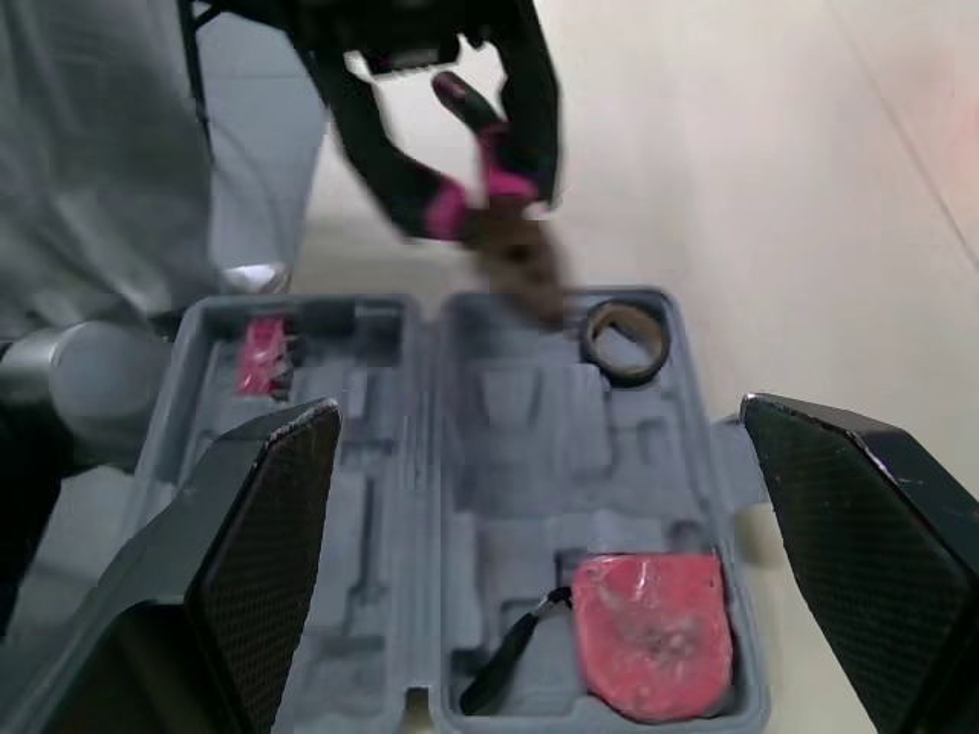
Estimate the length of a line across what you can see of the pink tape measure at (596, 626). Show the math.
Real span ≈ 4.9 cm
Opposite edges: (596, 557), (596, 696)
Span in the image = 696 - 557 = 139 px
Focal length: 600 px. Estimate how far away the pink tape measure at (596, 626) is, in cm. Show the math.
Distance from the camera = focal length * real span / span in the image = 600 * 4.9 / 139 = 21.2 cm
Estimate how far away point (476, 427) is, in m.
0.279
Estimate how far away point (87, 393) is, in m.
0.344
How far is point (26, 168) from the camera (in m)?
0.621
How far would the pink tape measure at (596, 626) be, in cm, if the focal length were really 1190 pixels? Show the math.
Distance from the camera = focal length * real span / span in the image = 1190 * 4.9 / 139 = 41.9 cm
